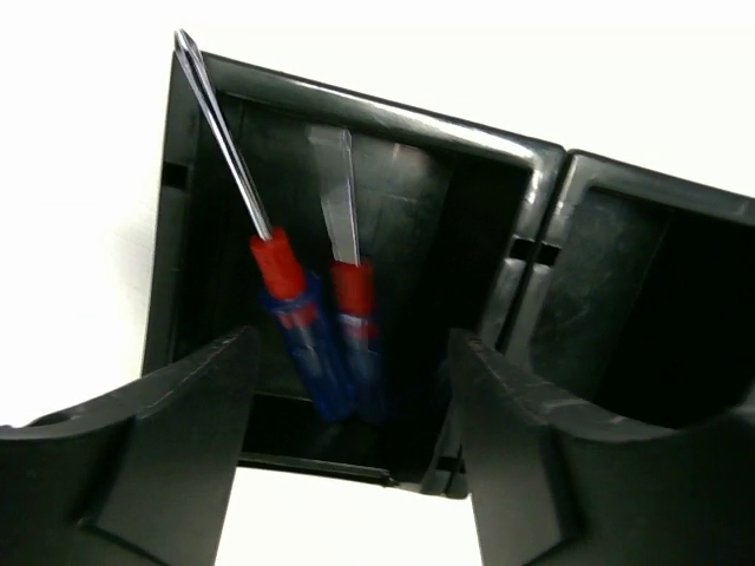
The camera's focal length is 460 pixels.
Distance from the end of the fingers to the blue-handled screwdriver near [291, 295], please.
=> 0.039 meters
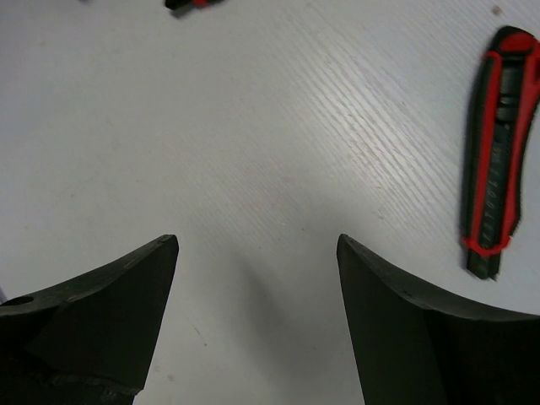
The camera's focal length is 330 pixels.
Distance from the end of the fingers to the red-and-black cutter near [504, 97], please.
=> 0.183 meters
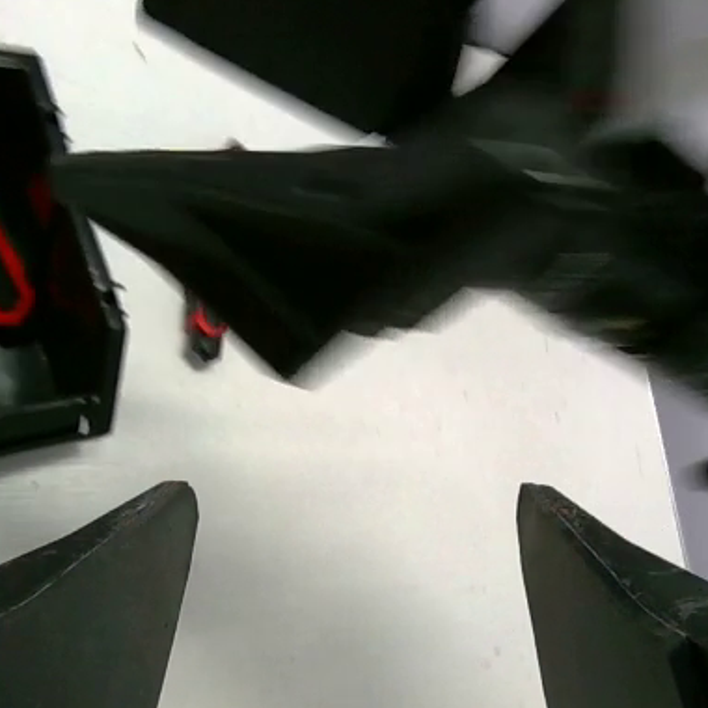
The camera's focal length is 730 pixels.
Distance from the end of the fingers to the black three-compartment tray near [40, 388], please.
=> 0.290 meters
